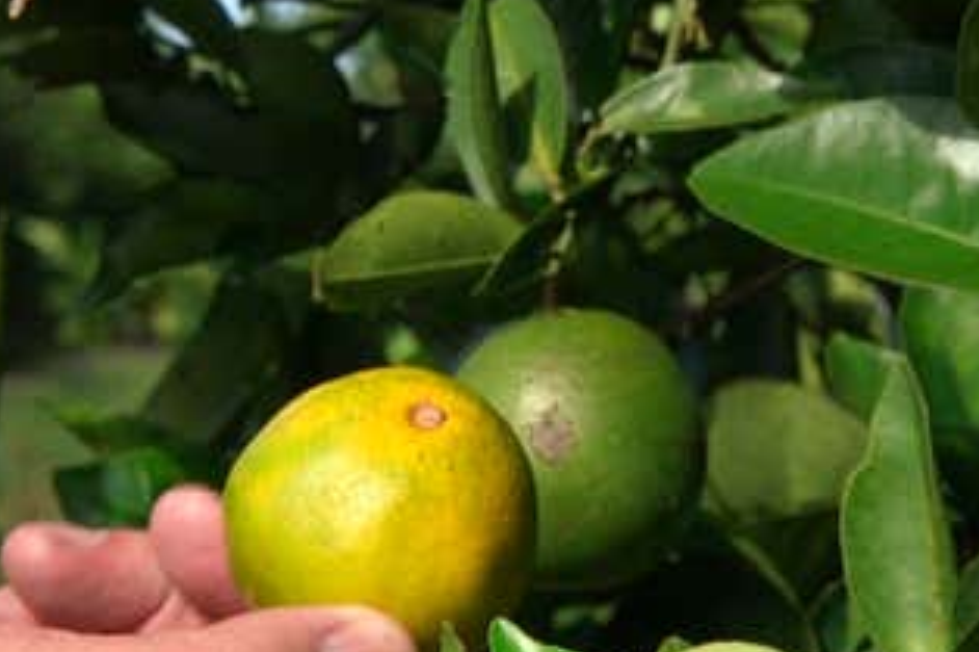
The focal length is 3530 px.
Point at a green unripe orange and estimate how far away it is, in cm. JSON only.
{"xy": [593, 438], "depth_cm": 77.0}
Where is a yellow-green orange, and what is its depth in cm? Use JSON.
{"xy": [385, 503], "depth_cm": 75.5}
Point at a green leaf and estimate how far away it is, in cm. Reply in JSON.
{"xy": [918, 201], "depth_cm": 72.2}
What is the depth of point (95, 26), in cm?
89.8
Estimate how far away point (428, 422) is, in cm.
75.5
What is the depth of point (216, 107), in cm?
90.9
